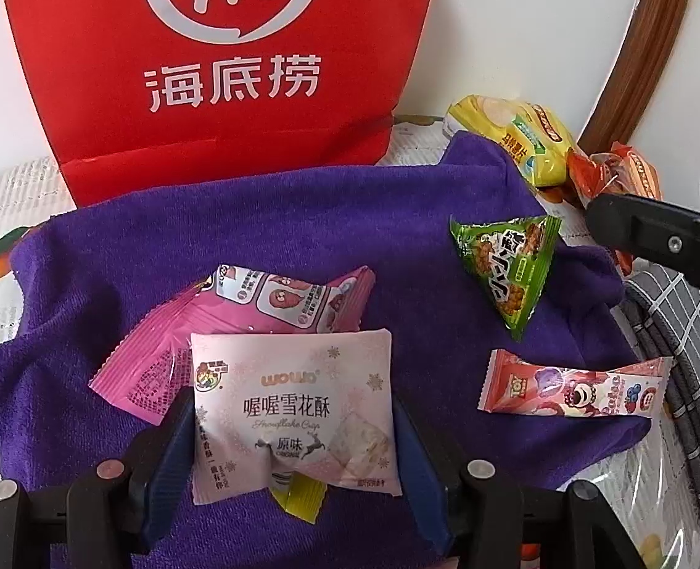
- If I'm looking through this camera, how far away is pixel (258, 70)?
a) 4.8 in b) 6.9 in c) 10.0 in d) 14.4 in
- b
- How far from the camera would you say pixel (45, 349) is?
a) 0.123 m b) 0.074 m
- a
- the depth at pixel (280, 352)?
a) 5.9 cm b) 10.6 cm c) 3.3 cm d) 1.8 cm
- b
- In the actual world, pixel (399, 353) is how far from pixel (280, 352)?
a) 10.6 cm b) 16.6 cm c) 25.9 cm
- a
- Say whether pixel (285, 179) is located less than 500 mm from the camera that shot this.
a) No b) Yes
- b
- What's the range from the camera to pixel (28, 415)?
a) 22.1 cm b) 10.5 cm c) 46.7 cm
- b
